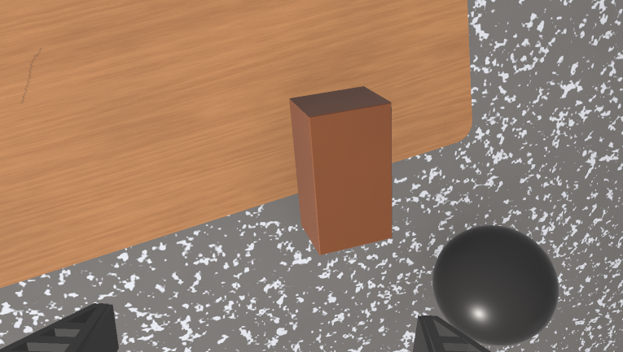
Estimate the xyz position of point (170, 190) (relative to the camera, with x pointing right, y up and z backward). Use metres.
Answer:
(-0.067, -0.007, -0.240)

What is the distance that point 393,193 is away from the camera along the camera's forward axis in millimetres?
283

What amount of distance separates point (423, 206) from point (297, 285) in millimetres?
86

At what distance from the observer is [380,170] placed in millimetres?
233

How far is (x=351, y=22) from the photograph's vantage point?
0.770 feet

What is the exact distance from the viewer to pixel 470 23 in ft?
0.842

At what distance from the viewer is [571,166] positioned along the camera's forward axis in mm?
316

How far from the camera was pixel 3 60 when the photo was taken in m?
0.197

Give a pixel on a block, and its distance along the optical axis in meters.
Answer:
(344,167), 0.227 meters

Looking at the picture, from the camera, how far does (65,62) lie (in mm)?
204

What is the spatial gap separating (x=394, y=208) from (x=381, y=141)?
7.1 cm

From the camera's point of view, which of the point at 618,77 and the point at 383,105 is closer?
the point at 383,105

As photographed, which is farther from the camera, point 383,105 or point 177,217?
point 177,217

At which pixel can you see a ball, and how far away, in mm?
(495,285), 256 mm

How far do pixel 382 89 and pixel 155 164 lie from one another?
0.116 metres

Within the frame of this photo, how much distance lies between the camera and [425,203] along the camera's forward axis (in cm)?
29.3

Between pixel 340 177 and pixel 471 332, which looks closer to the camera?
pixel 340 177

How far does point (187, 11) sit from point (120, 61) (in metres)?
0.035

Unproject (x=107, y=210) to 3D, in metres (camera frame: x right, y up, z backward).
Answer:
(-0.095, -0.016, -0.234)
